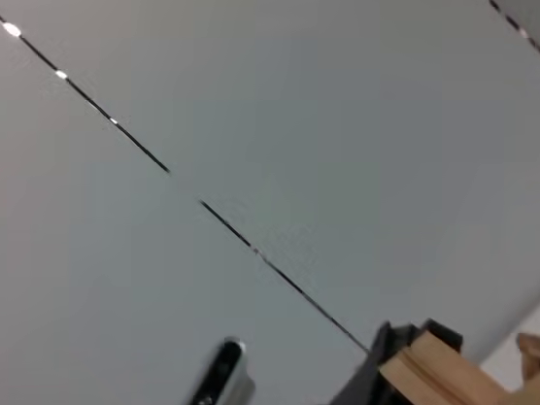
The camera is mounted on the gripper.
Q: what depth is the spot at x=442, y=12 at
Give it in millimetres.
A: about 700mm
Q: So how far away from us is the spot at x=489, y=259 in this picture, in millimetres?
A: about 728mm
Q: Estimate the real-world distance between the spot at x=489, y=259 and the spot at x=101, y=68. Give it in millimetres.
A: about 523mm
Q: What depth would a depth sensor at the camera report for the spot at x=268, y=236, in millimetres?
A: about 727mm
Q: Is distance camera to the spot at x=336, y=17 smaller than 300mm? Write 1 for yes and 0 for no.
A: 0
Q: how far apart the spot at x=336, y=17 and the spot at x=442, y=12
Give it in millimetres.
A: about 124mm
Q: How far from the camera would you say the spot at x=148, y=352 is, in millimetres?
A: about 731mm
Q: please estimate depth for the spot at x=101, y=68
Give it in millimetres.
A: about 703mm
